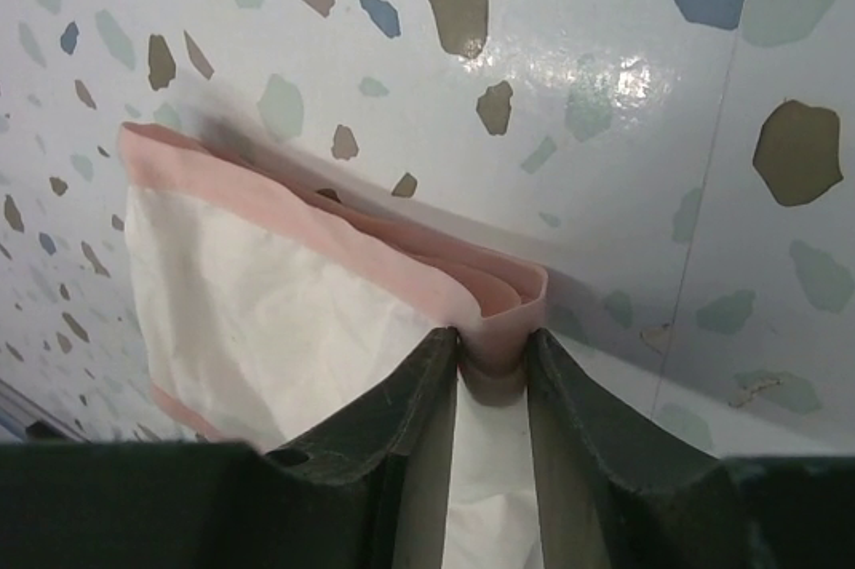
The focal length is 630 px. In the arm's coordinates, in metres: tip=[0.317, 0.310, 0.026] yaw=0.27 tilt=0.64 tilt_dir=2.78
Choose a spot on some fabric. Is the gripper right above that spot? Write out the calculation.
Fabric: at (282, 299)
Spot straight below the gripper: (489, 337)
Error right in the picture ≈ -0.074 m
Error up in the picture ≈ -0.015 m (measured in the arm's xy plane; from this camera angle, the point appears above the landing spot)
Picture right, in the arm's axes = (cos(yaw), sin(yaw)) = (cos(0.27), sin(0.27)) = (0.964, 0.267)
Picture up, in the arm's axes = (-sin(yaw), cos(yaw)) = (-0.267, 0.964)
Move = error right × picture right + error up × picture up = -0.074 × (0.964, 0.267) + (-0.015) × (-0.267, 0.964) = (-0.067, -0.034) m
Goal = tip + move = (0.317, 0.310) + (-0.067, -0.034) = (0.250, 0.276) m
Length of the move = √((-0.067)² + (-0.034)²) = 0.075 m
Lined up (within 0.02 m)? 0.075 ≥ 0.02, so no
